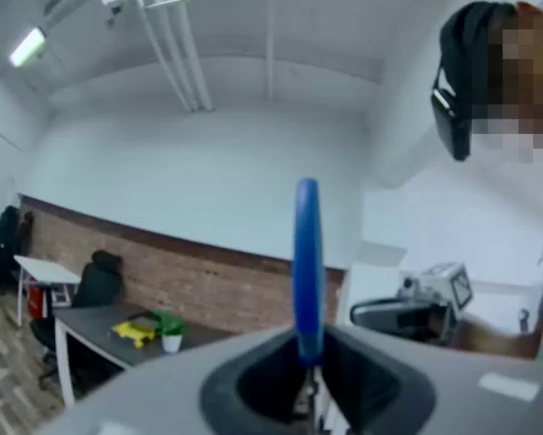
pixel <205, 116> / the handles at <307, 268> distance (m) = 2.1
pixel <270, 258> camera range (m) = 1.4
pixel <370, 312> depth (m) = 0.2
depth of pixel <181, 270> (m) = 1.5
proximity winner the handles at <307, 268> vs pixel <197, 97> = handles at <307, 268>
